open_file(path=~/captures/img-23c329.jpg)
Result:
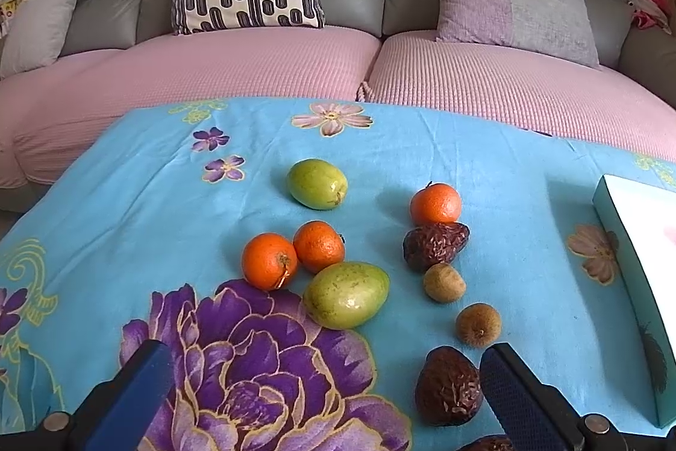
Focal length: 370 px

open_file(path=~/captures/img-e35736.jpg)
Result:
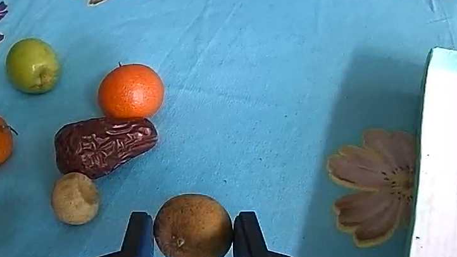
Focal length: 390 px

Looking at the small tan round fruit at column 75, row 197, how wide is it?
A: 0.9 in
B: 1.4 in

A

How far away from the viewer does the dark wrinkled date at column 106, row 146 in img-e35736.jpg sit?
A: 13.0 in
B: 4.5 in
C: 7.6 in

C

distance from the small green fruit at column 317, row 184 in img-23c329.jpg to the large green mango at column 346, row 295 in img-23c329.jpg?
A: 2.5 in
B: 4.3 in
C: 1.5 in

B

